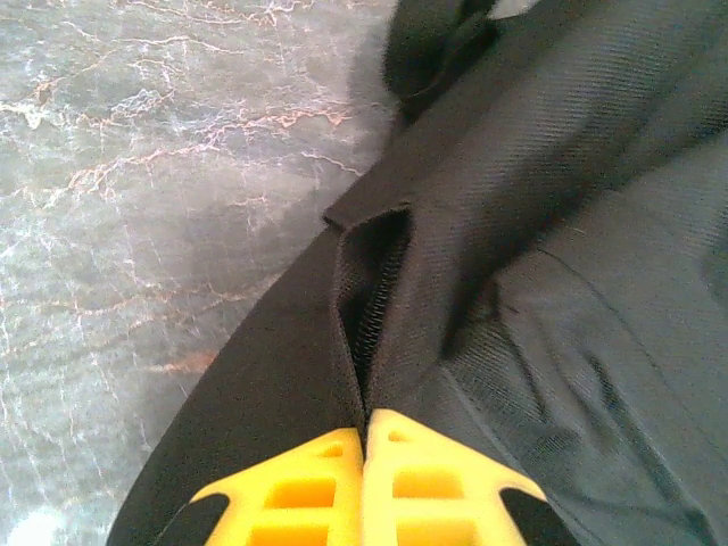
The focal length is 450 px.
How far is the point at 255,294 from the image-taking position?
0.692 ft

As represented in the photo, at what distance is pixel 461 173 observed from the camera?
0.425 ft

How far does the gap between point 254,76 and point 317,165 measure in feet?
0.158

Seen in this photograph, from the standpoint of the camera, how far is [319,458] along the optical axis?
74 mm

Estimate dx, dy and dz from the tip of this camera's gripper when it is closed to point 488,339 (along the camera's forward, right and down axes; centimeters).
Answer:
(4.2, 3.8, -1.5)

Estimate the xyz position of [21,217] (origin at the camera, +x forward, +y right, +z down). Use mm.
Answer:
(180, -137, -23)

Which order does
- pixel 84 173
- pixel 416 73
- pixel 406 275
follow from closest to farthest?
pixel 406 275
pixel 84 173
pixel 416 73

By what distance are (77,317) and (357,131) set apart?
151mm

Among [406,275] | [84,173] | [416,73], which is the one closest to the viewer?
[406,275]

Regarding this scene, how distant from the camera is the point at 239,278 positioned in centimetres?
20.8

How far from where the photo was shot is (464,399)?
13.6 cm

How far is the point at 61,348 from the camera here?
18.9cm

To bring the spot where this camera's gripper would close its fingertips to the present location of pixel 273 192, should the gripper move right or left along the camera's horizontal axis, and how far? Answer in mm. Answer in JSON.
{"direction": "left", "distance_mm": 41}

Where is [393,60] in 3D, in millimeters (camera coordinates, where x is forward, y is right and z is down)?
(210, 16, -101)

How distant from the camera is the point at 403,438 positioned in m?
0.082

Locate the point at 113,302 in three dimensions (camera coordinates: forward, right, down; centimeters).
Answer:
(19.3, -10.7, 1.2)

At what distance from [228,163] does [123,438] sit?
13.3cm

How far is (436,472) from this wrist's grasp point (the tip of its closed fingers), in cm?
2.6

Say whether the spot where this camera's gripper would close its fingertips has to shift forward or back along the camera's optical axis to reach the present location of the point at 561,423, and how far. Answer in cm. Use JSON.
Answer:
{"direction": "forward", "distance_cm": 4.0}

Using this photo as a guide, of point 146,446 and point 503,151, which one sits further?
point 146,446

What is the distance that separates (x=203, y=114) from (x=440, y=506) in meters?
0.189

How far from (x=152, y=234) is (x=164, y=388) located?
70 millimetres

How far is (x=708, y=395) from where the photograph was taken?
132mm

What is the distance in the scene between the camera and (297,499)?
72mm

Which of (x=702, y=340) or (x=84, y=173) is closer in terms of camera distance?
(x=702, y=340)

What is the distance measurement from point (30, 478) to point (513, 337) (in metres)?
0.207

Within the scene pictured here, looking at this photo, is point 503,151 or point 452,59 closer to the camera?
point 503,151
